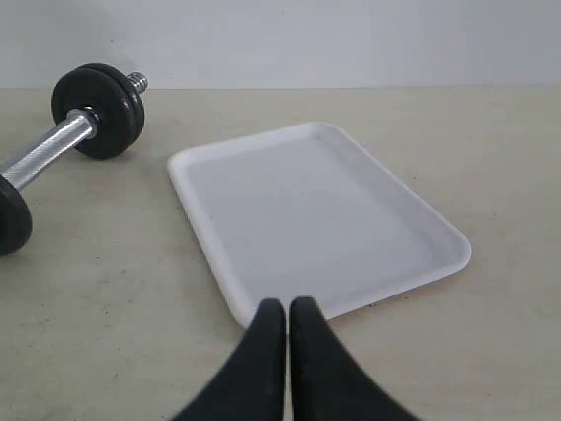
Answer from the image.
What's the distance to the tray at <313, 211> from the camera position? In cm, please. Just the number. Answer: 44.8
What's the distance to the spot at <105, 262> from the camera position? In cm, please. Just the number. Answer: 39.8
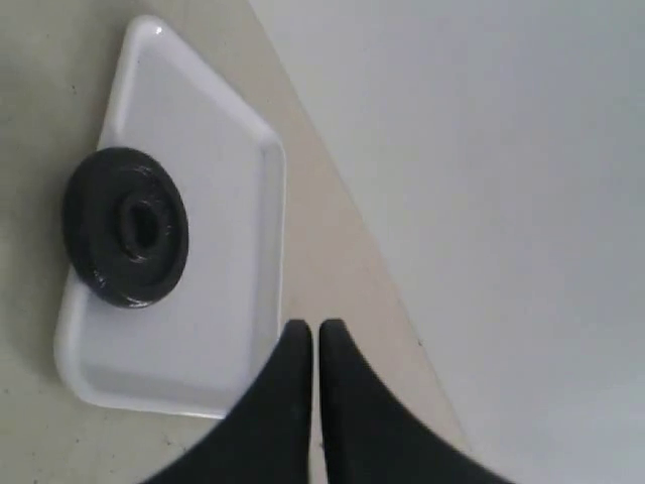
What's the distance to the black plate at <126, 228> from the camera position? In cm, please. Just the number. Answer: 27.4
What's the distance to the spot at <27, 253> from the camera position? In cm, please. Just the number. Answer: 24.8
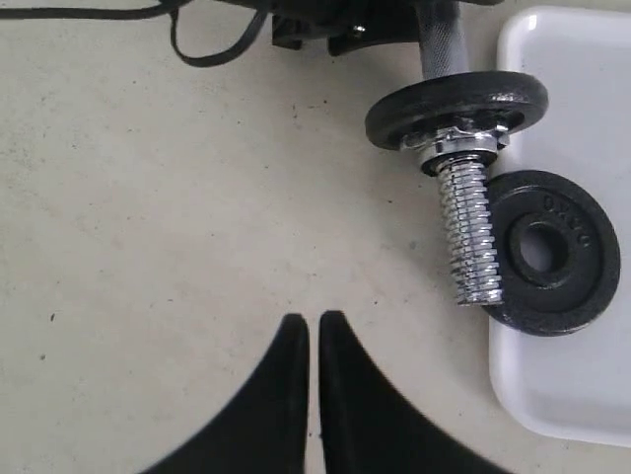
What's the distance to the black plate at <584, 281> from the camera position? In cm, please. Just the number. Answer: 26.8
What's the distance to the spot at <443, 376> from the camera position? In cm, please. Just the number. Answer: 27.6
